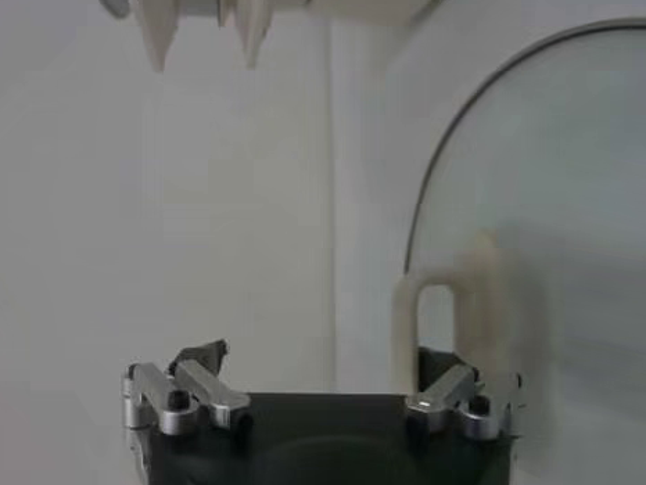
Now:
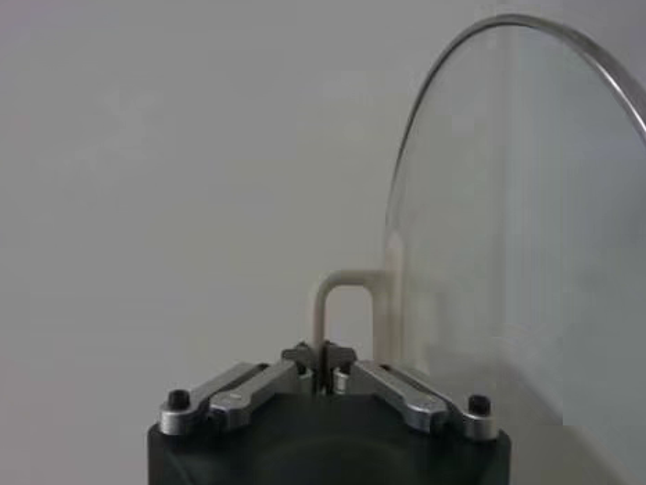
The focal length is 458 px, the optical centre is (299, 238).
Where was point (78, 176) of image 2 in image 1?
out of view
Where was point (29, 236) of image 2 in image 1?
out of view
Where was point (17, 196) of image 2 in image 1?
out of view
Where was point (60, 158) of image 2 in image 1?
out of view
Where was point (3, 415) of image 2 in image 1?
out of view
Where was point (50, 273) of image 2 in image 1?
out of view
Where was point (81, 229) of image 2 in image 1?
out of view
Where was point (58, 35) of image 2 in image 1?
out of view
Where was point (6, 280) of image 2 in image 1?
out of view
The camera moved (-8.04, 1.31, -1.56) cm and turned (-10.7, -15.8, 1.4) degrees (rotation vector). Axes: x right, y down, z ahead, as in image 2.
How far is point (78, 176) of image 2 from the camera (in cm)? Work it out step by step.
Match in image 1: out of view, so can't triangulate
Depth by eye ≈ 50.9 cm
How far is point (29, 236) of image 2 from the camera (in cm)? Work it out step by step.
Match in image 1: out of view, so can't triangulate
Depth by eye ≈ 51.4 cm
